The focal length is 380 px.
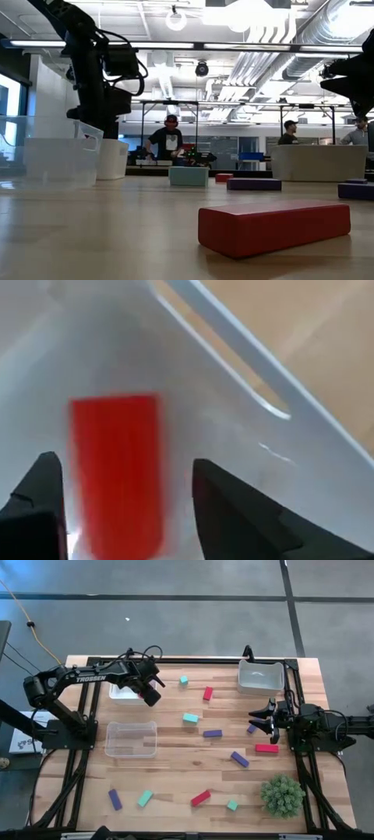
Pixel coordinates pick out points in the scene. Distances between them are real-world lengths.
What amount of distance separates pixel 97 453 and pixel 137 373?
0.040m

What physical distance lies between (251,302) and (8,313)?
106 millimetres

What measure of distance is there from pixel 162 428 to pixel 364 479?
0.090 m

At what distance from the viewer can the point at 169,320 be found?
162 millimetres

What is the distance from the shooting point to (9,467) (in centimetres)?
16.1

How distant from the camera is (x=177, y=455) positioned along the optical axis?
16.7 cm

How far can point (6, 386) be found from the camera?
0.518ft

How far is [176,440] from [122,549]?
51mm

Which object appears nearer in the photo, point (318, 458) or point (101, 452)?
point (101, 452)

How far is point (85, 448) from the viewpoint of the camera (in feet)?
0.478

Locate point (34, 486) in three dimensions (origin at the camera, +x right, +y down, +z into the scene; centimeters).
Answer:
(-3.3, 1.4, 7.7)

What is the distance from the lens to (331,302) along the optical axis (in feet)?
0.550

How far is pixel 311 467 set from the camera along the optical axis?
17.2cm

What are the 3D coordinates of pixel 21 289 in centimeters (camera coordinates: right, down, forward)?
(-7.3, -5.8, 15.5)

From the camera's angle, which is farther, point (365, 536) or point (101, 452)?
point (365, 536)

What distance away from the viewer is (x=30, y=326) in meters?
0.157

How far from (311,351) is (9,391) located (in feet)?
0.435

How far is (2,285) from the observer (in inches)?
6.09

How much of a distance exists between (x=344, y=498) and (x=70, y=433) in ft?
0.404

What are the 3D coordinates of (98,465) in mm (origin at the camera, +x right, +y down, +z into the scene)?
(-34, 17, 140)
